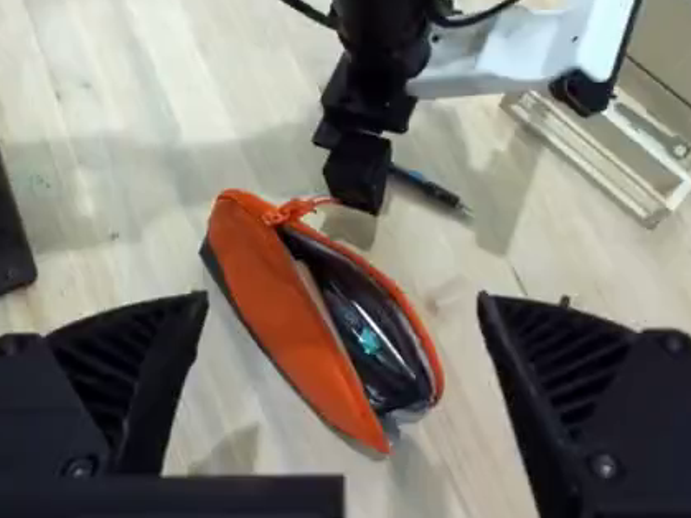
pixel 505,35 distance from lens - 0.38 m
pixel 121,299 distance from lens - 0.50 m
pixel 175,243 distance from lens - 0.52 m
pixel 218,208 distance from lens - 0.47 m
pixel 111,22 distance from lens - 0.58 m
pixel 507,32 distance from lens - 0.38 m
